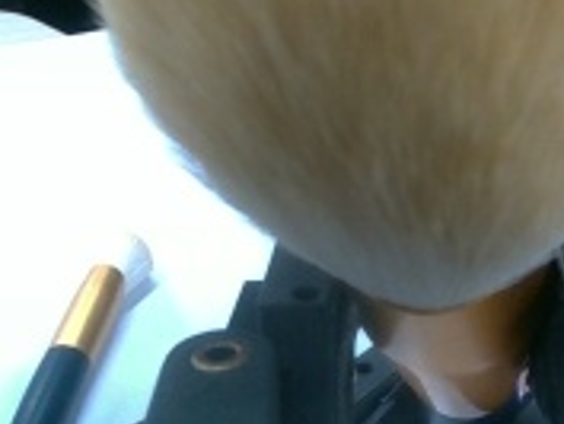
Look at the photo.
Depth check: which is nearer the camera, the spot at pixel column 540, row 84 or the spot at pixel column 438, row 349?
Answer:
The spot at pixel column 540, row 84, I think.
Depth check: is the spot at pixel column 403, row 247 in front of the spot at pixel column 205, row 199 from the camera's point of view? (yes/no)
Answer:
yes
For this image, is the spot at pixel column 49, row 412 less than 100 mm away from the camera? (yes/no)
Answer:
no
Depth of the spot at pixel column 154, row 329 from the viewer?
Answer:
Its depth is about 307 mm.
